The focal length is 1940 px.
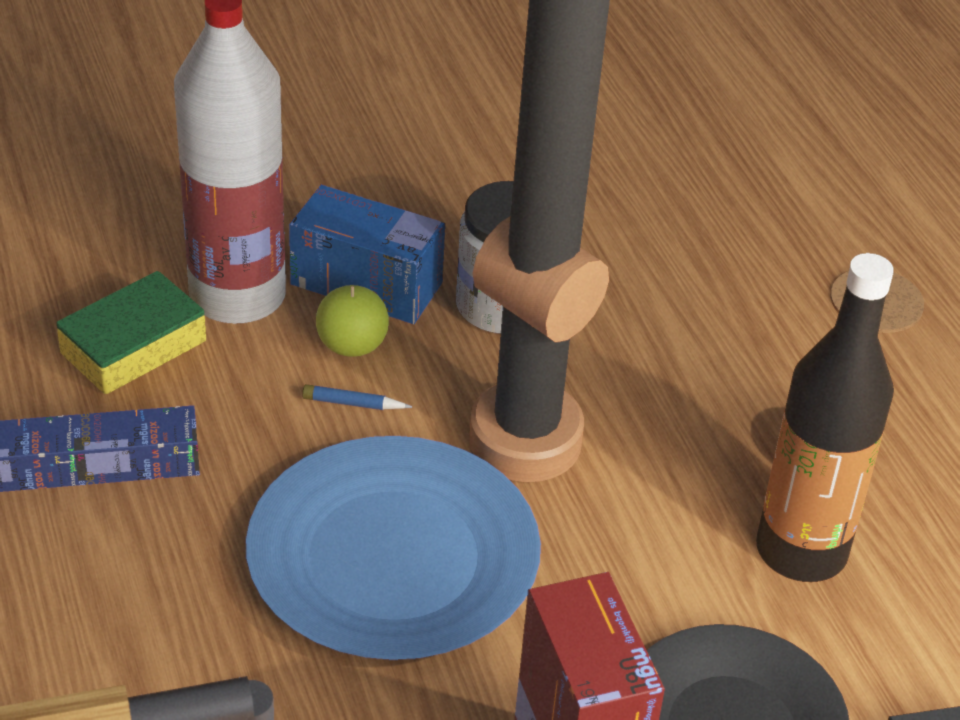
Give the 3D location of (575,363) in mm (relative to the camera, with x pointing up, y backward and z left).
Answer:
(-3, -1730, -85)

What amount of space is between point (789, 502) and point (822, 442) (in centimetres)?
7.7

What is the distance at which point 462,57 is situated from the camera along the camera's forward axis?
206.4 centimetres

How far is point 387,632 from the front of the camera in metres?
1.489

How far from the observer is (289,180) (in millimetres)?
1898

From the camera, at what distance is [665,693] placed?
1.462m

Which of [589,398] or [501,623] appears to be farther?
[589,398]

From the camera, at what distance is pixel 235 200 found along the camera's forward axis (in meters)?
1.650

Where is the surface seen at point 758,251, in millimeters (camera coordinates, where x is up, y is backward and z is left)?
(104, -1855, -266)

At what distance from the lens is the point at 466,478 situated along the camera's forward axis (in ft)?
5.265

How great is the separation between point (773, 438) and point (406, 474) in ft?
1.054

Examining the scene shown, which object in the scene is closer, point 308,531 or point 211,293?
point 308,531

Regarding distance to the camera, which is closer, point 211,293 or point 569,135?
point 569,135

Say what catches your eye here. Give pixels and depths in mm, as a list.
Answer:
- box (367, 250): 1719 mm
- bottle (231, 170): 1627 mm

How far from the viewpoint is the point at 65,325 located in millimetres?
1679

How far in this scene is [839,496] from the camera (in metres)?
1.490

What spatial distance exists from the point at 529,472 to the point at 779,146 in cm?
54.8

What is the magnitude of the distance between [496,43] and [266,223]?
50.1 cm
